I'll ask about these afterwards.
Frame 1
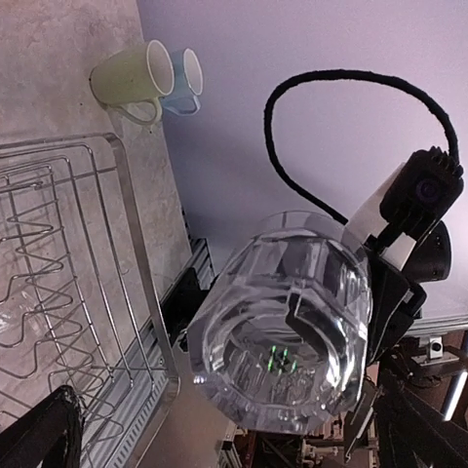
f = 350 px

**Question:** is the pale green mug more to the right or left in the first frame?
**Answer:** left

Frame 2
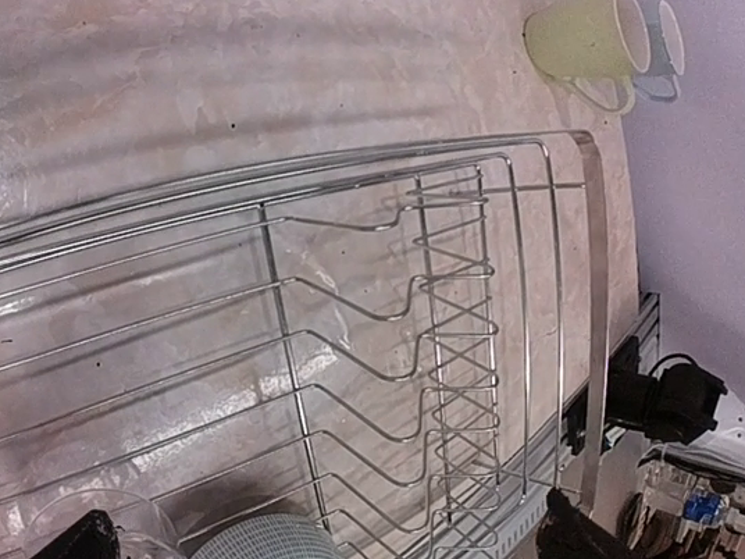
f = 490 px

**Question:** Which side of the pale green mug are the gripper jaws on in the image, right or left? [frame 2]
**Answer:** left

